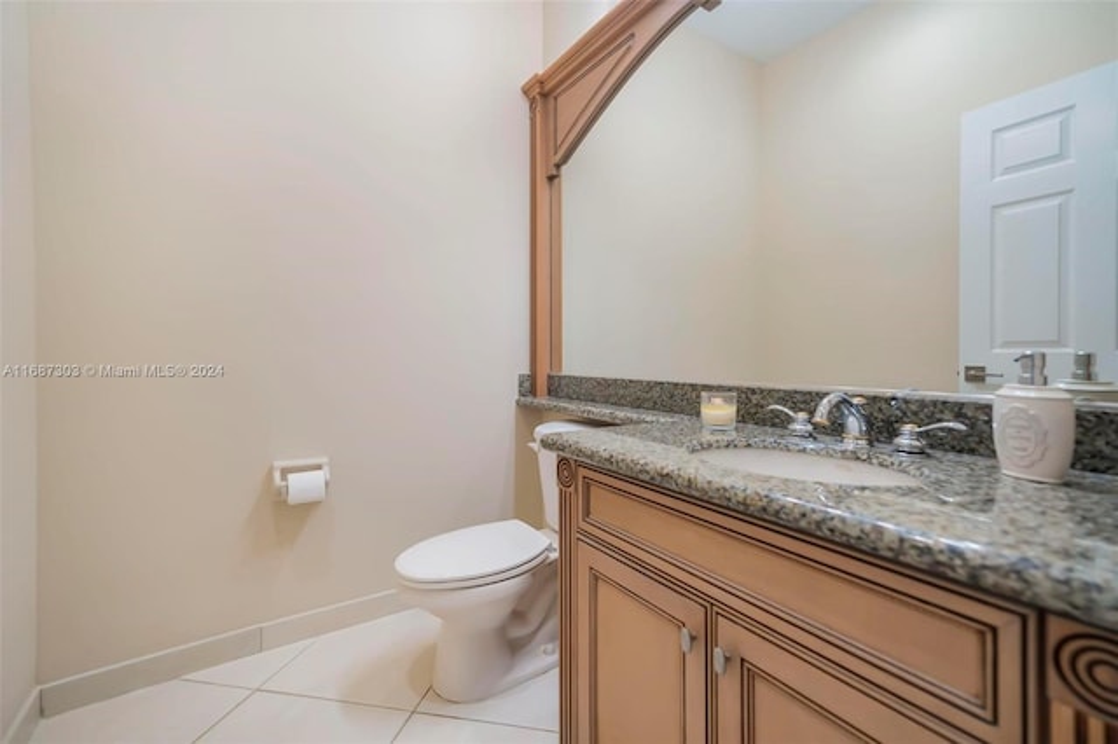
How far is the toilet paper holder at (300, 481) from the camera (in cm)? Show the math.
Edges: (272, 480), (330, 480)
True span ~ 20.3 cm
Span in the image = 330 - 272 = 58 px
Focal length ~ 460 px
Depth = focal length * true span / span in the image = 460 * 20.3 / 58 = 161.0 cm
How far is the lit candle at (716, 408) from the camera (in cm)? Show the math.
Edges: (718, 391), (718, 430)
True span ~ 9.8 cm
Span in the image = 430 - 391 = 39 px
Depth = focal length * true span / span in the image = 460 * 9.8 / 39 = 115.6 cm
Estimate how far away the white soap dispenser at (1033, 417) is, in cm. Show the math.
Edges: (1033, 352), (1033, 482)
True span ~ 18.6 cm
Span in the image = 482 - 352 = 130 px
Depth = focal length * true span / span in the image = 460 * 18.6 / 130 = 65.8 cm
